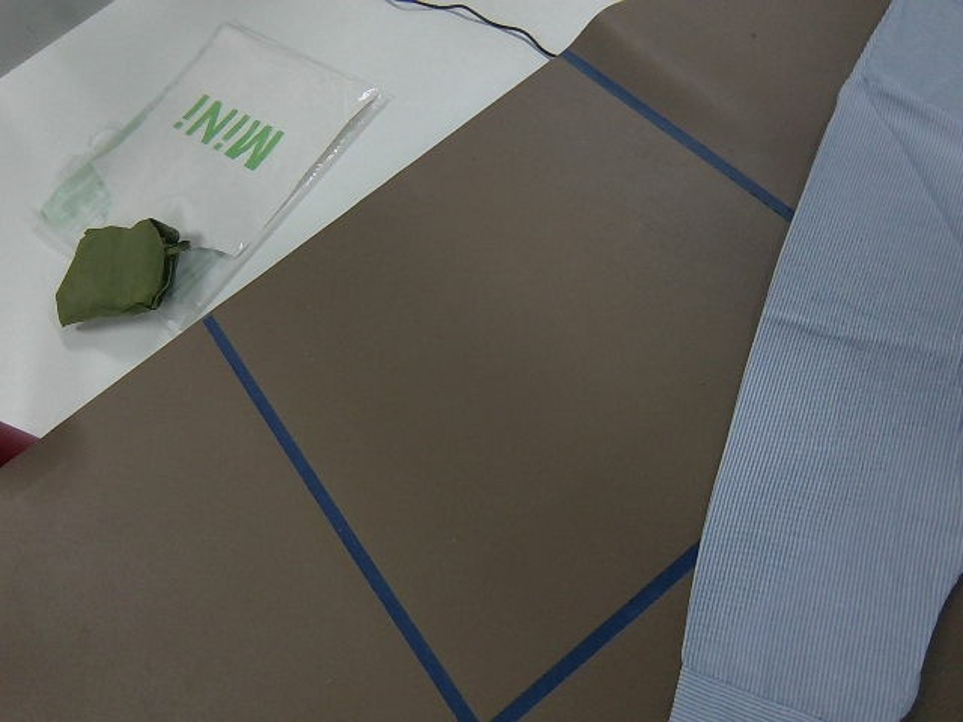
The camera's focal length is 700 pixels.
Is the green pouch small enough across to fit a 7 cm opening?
No.
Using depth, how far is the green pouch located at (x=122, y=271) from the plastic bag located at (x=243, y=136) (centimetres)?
Approx. 22.4 cm.
